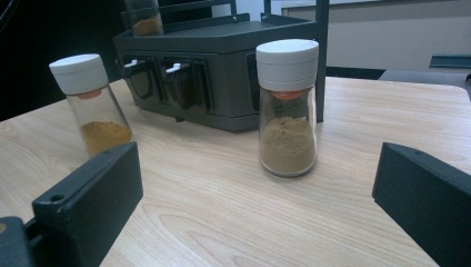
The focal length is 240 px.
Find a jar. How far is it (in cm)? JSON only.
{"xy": [287, 57], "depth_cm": 22.0}
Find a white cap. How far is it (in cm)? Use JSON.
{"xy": [79, 71], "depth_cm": 30.1}
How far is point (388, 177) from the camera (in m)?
0.084
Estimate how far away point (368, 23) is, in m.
1.446
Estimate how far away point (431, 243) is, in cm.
7.1
